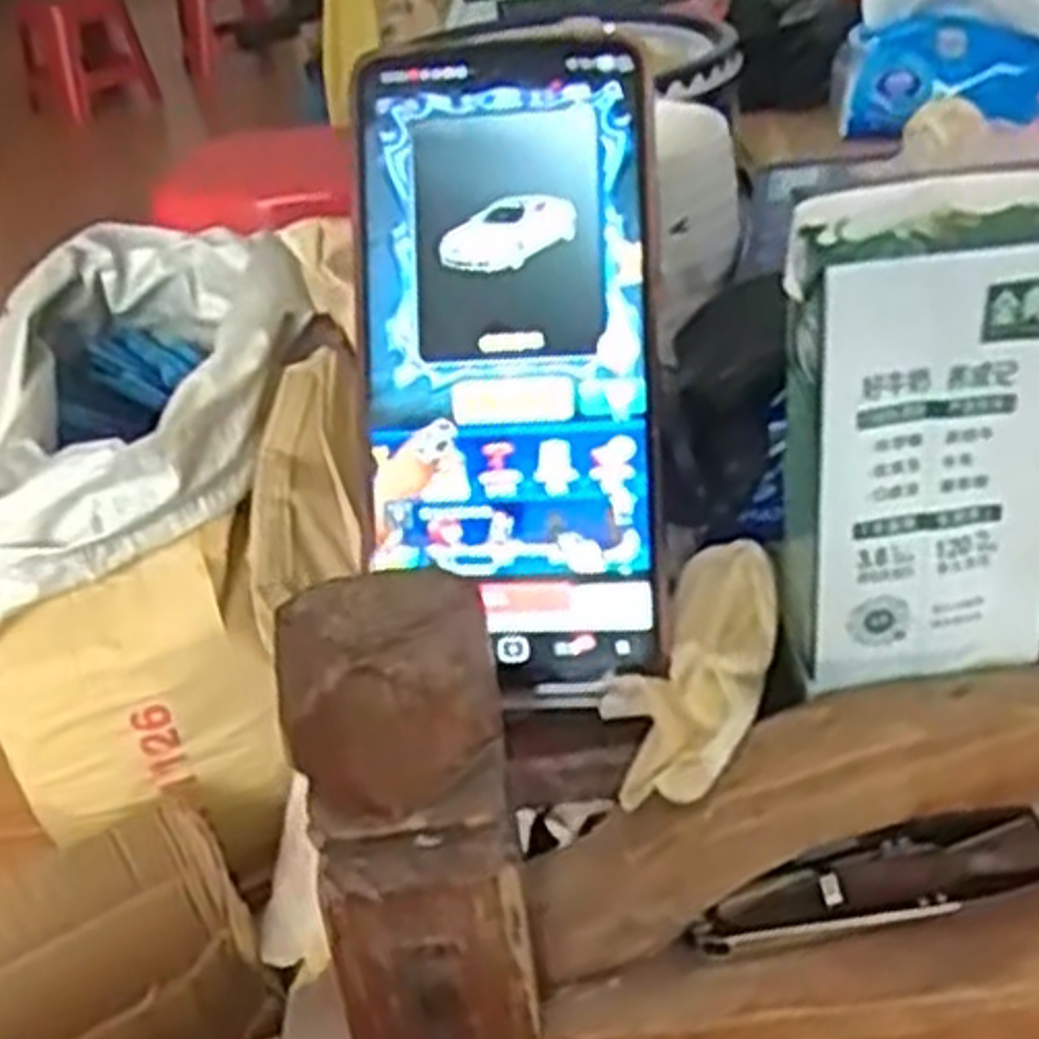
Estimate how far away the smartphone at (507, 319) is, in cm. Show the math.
Opposite edges: (515, 28), (527, 686)
Physical size across the view ≈ 16.8 cm
Size in pixels = √((527 - 515)² + (686 - 28)²) = 658 px
Focal length ≈ 1340 px
Depth = focal length × physical size / size in pixels = 1340 × 16.8 / 658 = 34.2 cm
